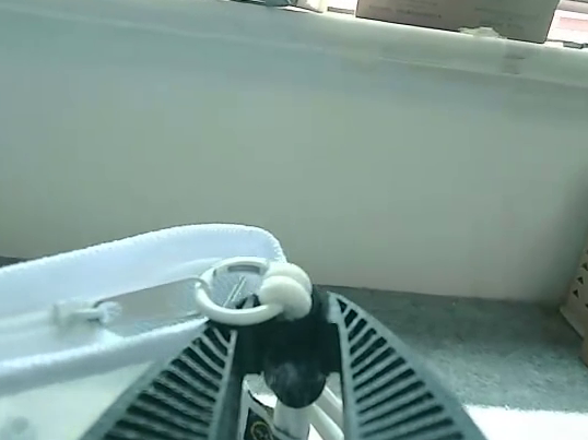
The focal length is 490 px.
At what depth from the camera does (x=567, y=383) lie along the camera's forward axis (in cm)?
41.4

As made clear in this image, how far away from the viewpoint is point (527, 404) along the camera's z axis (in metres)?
0.386

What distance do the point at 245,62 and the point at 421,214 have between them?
0.742 feet

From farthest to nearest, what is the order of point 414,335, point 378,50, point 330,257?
point 330,257 > point 414,335 > point 378,50

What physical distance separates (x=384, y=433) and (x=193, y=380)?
3.6 cm

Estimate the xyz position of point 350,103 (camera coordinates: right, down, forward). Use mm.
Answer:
(51, -107, 446)

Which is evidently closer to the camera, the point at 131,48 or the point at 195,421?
the point at 195,421

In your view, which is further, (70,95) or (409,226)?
(409,226)

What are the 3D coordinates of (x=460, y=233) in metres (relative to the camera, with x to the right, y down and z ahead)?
(0.174, 0.014, 0.505)

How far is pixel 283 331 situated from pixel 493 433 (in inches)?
12.26

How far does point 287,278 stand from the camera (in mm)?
113

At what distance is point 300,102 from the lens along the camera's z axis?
445 millimetres

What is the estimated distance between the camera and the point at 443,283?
0.530 meters

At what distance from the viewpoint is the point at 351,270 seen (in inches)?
20.56

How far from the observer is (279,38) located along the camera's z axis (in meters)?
0.414

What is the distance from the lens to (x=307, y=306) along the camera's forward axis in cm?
11.2

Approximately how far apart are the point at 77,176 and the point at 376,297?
31.8 centimetres

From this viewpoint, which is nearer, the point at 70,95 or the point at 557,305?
the point at 70,95

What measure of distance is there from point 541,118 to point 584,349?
0.722 ft

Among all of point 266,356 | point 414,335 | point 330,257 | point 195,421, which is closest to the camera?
point 195,421

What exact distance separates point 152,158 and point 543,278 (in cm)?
42.8

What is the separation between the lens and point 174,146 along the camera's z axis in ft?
1.520

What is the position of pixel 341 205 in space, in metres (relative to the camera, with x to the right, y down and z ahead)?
(0.048, -0.014, 0.491)
